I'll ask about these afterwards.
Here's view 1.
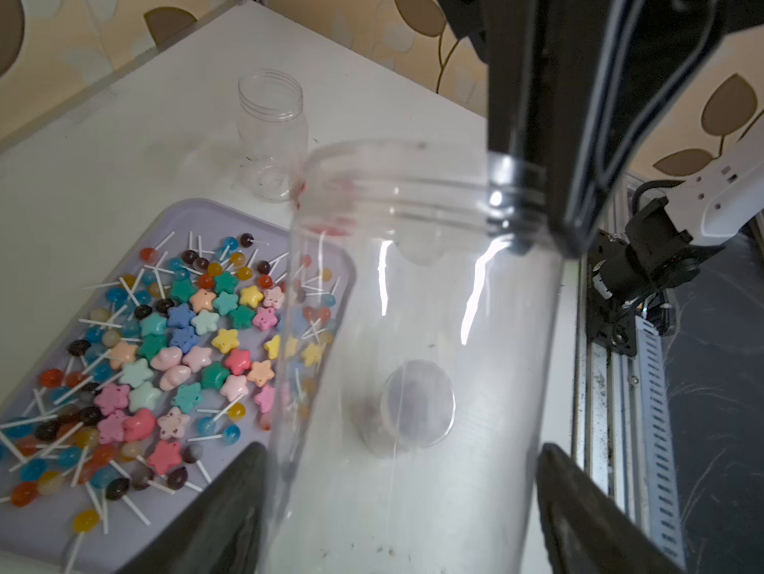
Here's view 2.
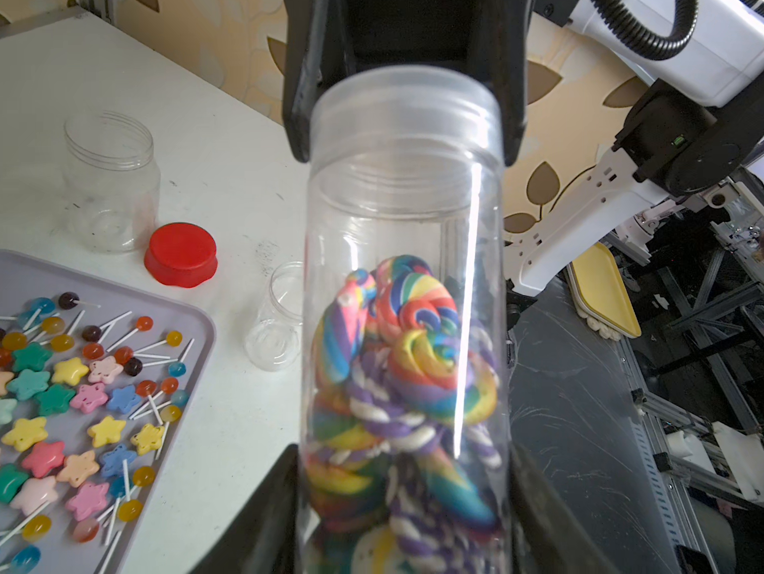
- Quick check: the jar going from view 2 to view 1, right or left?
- Right
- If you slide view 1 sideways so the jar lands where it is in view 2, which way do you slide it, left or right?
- Left
